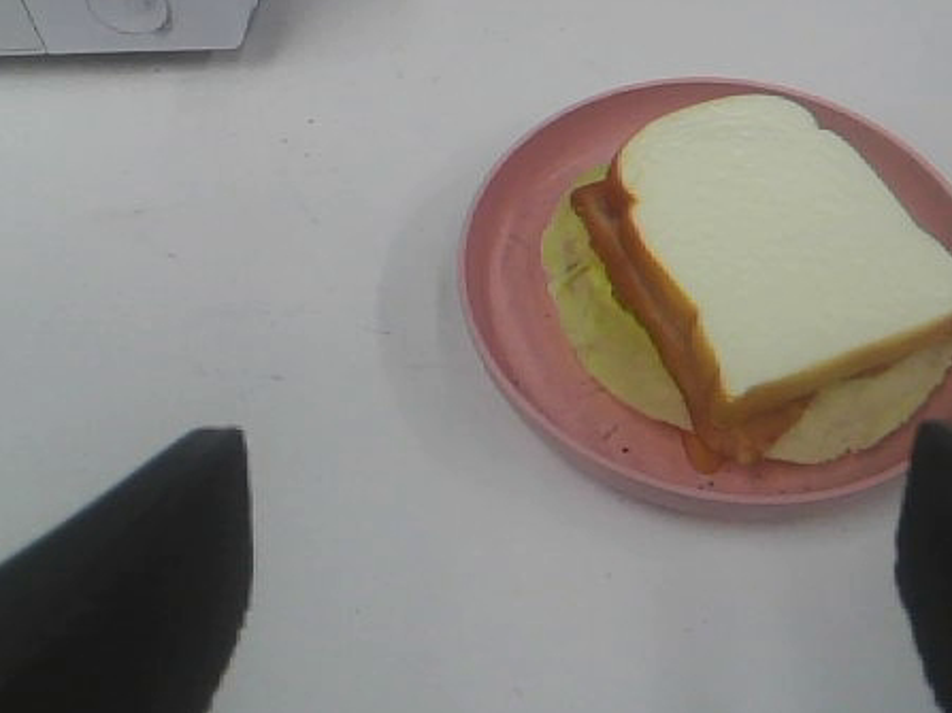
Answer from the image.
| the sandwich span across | 15 cm |
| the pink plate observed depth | 39 cm |
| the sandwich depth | 39 cm |
